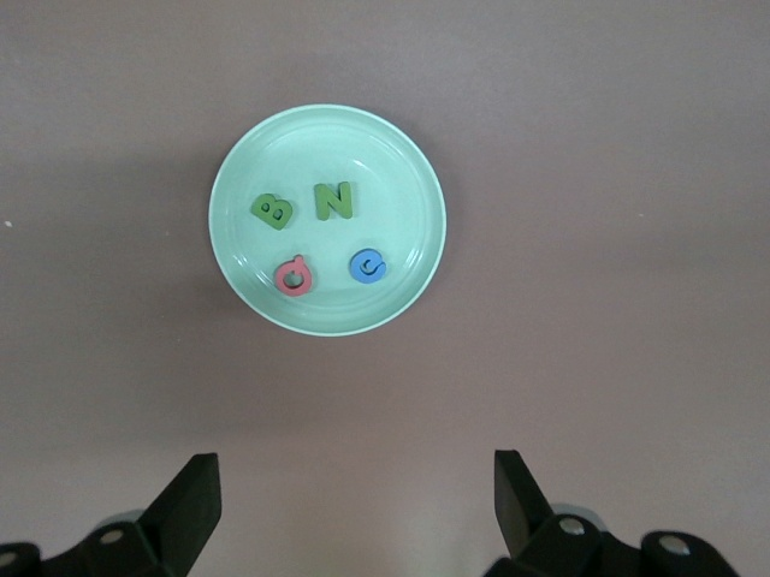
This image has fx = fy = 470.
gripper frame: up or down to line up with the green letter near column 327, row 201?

Up

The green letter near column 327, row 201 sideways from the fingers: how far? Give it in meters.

0.038 meters to the left

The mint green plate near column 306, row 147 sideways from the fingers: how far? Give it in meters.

0.055 meters to the left

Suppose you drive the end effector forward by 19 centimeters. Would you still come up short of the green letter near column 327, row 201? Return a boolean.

True

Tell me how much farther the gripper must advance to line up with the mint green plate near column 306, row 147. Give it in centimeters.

24.2 centimeters

